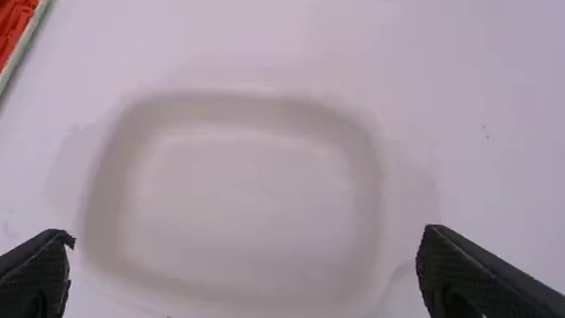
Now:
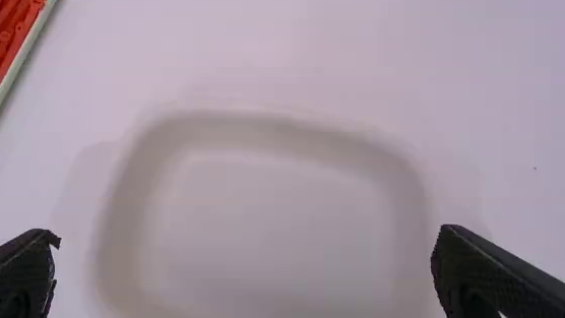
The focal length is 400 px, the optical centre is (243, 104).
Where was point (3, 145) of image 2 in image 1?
[0, 140]
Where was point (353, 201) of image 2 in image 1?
[321, 164]
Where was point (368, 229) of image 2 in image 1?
[335, 186]
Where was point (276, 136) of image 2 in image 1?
[247, 110]
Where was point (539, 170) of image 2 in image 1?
[490, 124]
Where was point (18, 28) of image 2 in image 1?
[10, 35]
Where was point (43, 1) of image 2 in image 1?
[32, 10]
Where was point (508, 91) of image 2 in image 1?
[460, 58]
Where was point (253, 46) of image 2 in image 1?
[226, 36]
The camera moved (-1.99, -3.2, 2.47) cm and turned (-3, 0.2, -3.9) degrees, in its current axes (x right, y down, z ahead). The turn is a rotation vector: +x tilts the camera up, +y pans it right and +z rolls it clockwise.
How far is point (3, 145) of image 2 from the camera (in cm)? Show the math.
Same point in image 1: (0, 140)
Lens distortion: small
Corrected for the turn = (0, 140) rotated by (3, -0.2, 3.9) degrees = (-3, 102)
Parallax in y = 102 - 145 = -43 px
Pixels from centre = 102 - 104 = -2 px
Depth = (focal length * move down - pixels from centre * move ahead) / parallax = (400 * (-3.2) - (-2) * 2.47) / (-43) = (-1280 - (-4.94)) / (-43) = -1275.06 / (-43) = 29.7 cm
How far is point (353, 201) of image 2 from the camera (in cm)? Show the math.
Same point in image 1: (321, 164)
Lens distortion: small
Corrected for the turn = (321, 164) rotated by (3, -0.2, 3.9) degrees = (316, 148)
Parallax in y = 148 - 201 = -53 px
Pixels from centre = 148 - 104 = 44 px
Depth = (focal length * move down - pixels from centre * move ahead) / parallax = (400 * (-3.2) - 44 * 2.47) / (-53) = (-1280 - 108.68) / (-53) = -1388.68 / (-53) = 26.2 cm
